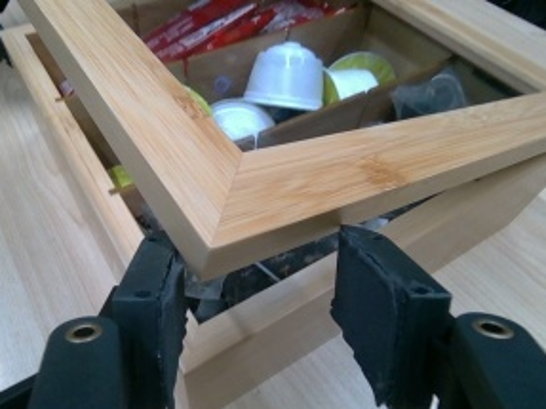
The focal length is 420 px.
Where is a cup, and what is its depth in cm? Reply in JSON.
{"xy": [286, 86], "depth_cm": 22.4}
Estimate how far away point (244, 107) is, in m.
0.225
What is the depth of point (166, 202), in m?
0.093
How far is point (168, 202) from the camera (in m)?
0.092
